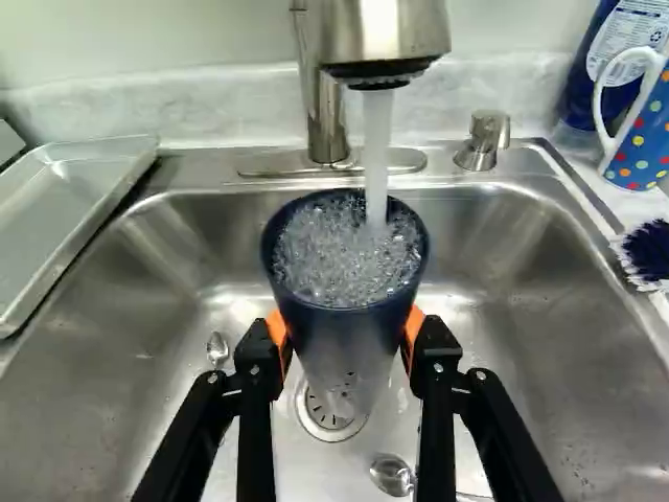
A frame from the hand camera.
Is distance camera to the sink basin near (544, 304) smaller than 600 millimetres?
Yes

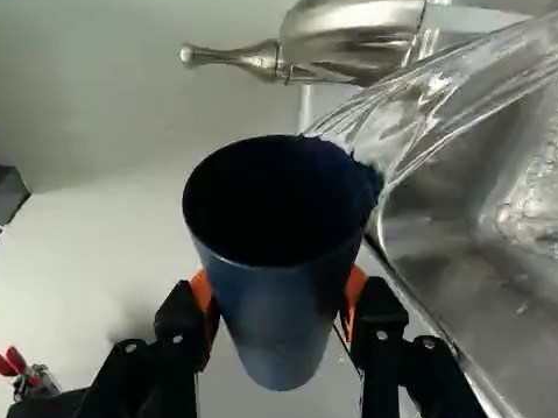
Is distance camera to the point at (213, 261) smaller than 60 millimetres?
No

